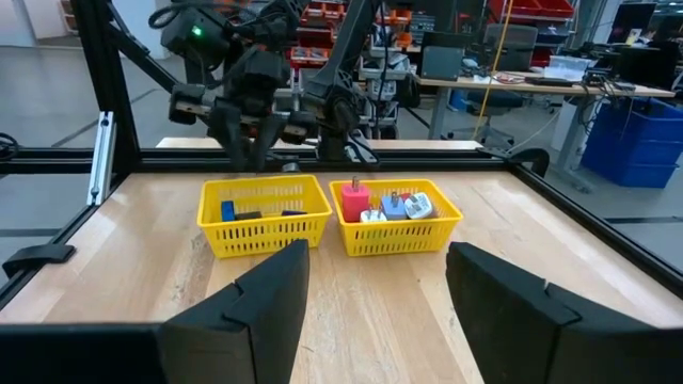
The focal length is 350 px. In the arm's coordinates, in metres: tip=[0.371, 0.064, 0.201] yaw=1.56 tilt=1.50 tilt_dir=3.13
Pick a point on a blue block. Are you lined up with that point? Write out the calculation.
Blue block: at (226, 206)
Spot straight below the gripper: below the picture
Error right in the picture: about -0.156 m
Error up in the picture: about 0.294 m
Picture right, in the arm's axes = (cos(yaw), sin(yaw)) = (cos(1.56), sin(1.56)) = (0.011, 1.000)
Picture up, in the arm's axes = (-sin(yaw), cos(yaw)) = (-1.000, 0.011)
Move = error right * picture right + error up * picture up = -0.156 * (0.011, 1.000) + 0.294 * (-1.000, 0.011) = (-0.296, -0.153) m
Target = tip + move = (0.371, 0.064) + (-0.296, -0.153) = (0.075, -0.089) m
Distance to move = sqrt((-0.296)^2 + (-0.153)^2) = 0.333 m
Lined up (within 0.02 m)? 0.333 >= 0.02, so no
